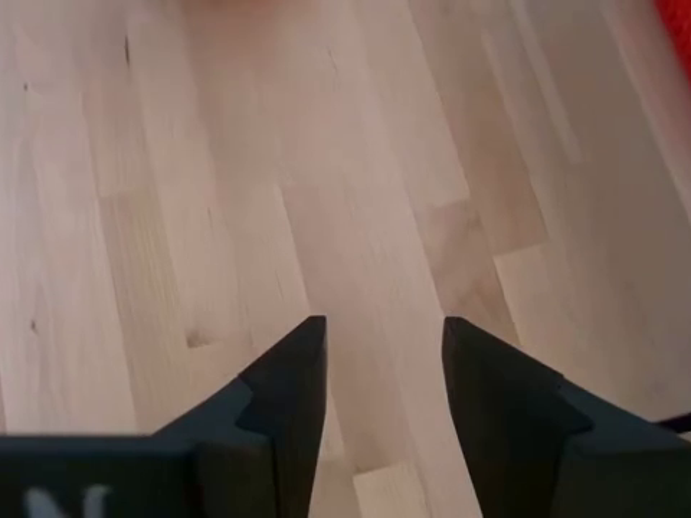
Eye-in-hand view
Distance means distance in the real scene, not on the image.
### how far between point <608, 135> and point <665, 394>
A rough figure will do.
8 in

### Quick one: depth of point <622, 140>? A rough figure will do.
14 in

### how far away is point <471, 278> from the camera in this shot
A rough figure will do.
14 in

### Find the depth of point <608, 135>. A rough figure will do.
14 in

